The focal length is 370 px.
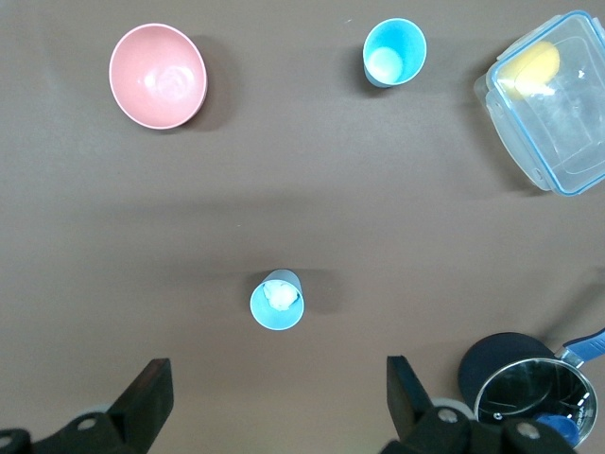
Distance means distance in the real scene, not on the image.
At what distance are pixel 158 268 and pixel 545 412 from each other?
2.108 feet

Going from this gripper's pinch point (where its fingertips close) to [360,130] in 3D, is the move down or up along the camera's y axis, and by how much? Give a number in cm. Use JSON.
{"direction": "up", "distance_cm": 20.3}

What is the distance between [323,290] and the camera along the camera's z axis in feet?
1.949

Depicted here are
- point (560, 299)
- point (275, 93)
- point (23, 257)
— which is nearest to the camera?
point (275, 93)

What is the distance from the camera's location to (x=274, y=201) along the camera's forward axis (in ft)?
1.866

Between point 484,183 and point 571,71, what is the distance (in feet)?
0.570

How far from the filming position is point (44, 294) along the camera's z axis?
0.624 meters

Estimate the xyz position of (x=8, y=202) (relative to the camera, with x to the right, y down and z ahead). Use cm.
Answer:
(-48.6, -4.2, 59.4)

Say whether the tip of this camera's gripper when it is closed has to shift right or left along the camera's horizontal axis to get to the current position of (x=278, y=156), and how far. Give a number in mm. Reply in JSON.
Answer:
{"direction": "left", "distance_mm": 29}

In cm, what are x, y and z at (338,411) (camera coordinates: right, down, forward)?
(6.0, 32.1, 63.7)

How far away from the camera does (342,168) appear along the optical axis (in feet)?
1.811

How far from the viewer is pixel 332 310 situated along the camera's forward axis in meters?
0.600

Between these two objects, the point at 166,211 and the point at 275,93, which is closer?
the point at 275,93

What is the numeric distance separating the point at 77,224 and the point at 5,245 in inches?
5.34

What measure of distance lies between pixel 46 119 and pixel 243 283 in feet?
1.305

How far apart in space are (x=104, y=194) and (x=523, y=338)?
2.316 feet

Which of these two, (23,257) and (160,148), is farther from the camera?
(23,257)

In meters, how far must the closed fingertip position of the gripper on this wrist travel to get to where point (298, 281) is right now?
0.403

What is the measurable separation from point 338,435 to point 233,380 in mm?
213

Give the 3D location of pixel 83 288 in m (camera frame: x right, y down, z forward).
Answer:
(-0.377, 0.101, 0.618)

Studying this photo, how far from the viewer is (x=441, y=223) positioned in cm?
56.0

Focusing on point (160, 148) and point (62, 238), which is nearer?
point (160, 148)

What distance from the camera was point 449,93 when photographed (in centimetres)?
52.2

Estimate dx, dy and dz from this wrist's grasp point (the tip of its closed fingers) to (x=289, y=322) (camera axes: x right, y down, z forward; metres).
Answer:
(-0.011, 0.075, 0.364)

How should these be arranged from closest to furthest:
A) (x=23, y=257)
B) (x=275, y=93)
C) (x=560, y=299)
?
(x=275, y=93) → (x=560, y=299) → (x=23, y=257)

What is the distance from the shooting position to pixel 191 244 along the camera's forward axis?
0.591 metres

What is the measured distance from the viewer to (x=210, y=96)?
1.778 ft
